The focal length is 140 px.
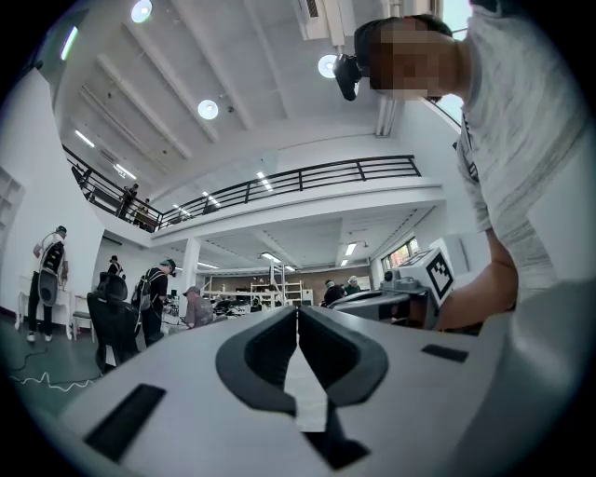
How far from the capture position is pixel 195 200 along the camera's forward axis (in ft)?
11.832

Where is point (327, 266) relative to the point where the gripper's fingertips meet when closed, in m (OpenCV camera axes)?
(1.374, 1.294, 6.140)

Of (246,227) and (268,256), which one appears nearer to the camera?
(246,227)

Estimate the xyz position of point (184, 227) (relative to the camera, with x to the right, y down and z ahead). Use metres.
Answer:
(-2.785, -0.240, 2.950)

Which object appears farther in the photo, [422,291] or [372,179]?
[372,179]

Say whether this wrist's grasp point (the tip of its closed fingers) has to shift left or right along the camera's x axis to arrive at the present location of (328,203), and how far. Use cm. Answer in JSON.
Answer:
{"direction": "right", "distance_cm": 51.8}

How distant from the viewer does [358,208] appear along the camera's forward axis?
2.151 meters

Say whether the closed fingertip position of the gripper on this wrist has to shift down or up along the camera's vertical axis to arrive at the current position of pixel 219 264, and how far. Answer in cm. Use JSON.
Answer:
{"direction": "down", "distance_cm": 105.3}

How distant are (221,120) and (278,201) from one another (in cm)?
389.0

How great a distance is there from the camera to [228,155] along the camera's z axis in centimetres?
385.4

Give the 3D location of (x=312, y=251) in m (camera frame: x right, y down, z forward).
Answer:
(0.553, 0.491, 4.999)

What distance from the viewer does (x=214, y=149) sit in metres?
4.100

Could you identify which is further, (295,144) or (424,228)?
(295,144)

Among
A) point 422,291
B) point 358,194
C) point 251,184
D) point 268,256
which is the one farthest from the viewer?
point 268,256

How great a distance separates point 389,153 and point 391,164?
1.623 ft

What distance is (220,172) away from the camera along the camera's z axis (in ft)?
16.879

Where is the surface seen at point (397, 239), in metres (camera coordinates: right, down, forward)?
(3.036, 0.075, 3.739)

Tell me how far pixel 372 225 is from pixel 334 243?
140.6 cm

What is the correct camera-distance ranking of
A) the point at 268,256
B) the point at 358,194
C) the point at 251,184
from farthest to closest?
the point at 268,256
the point at 251,184
the point at 358,194

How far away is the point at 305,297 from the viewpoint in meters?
6.102

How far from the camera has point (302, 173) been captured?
291.9 centimetres

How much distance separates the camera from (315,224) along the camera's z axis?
10.707 ft

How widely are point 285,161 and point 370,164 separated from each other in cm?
201.9

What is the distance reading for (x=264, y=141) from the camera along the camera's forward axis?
142.99 inches

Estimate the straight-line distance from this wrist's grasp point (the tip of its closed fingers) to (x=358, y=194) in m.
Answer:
2.478

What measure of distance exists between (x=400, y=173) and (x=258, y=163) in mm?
4828

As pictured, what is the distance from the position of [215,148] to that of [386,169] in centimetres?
531.2
